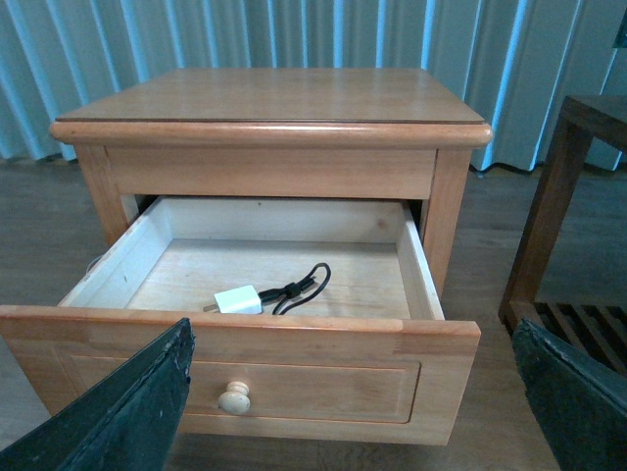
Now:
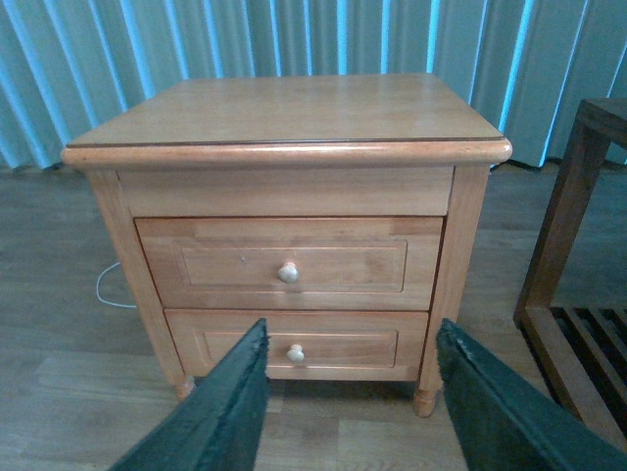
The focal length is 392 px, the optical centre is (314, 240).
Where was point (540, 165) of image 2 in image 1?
[530, 169]
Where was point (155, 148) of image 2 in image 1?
[144, 124]
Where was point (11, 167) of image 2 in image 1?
[4, 158]
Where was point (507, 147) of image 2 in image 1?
[488, 131]
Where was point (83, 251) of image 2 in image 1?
[73, 240]
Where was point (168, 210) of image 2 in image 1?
[156, 188]
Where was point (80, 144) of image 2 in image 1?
[69, 118]
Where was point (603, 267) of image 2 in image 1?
[588, 267]
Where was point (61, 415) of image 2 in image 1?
hidden
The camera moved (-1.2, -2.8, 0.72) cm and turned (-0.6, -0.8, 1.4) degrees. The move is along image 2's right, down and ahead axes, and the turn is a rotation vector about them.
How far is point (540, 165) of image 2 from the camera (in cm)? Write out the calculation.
Same point in image 1: (530, 169)
Lens distortion: small
Without the rotation = (530, 169) rotated by (0.6, 0.8, -1.4) degrees = (536, 159)
Disparity in y = 159 - 165 = -6 px, too small to triangulate
Depth ~ 149.9 cm
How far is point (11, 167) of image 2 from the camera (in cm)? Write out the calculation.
Same point in image 1: (4, 158)
Lens distortion: small
Without the rotation = (4, 158) rotated by (0.6, 0.8, -1.4) degrees = (10, 162)
Disparity in y = 162 - 167 = -5 px, too small to triangulate
Depth ~ 176.2 cm
